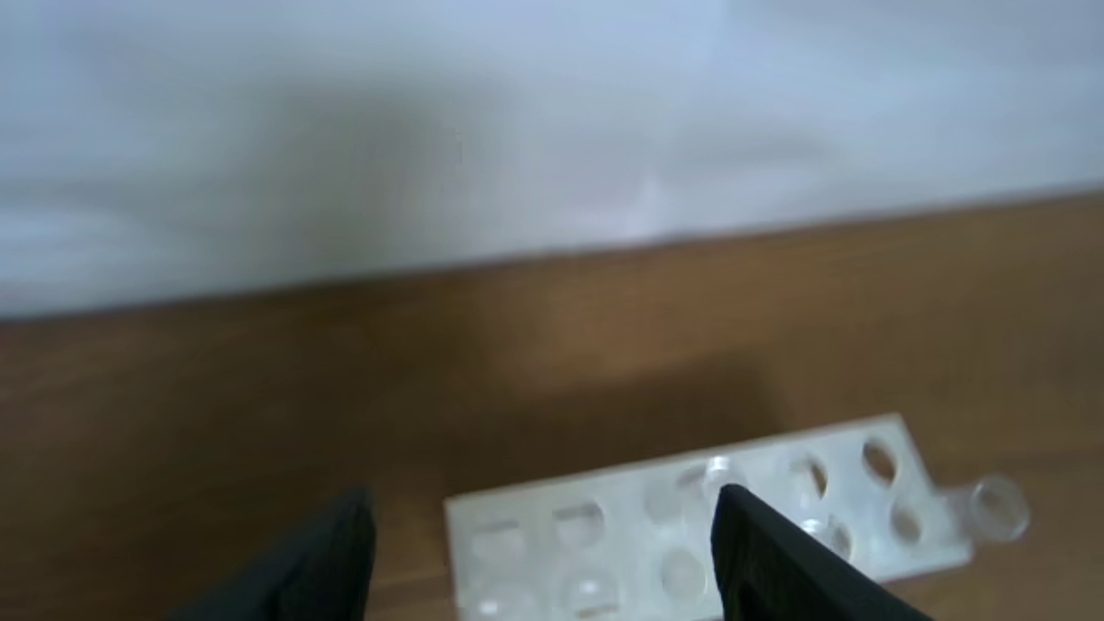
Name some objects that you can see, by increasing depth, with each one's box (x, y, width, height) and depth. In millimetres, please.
white sheet: [0, 0, 1104, 316], 225 mm
clear plastic tube: [940, 476, 90, 67], 295 mm

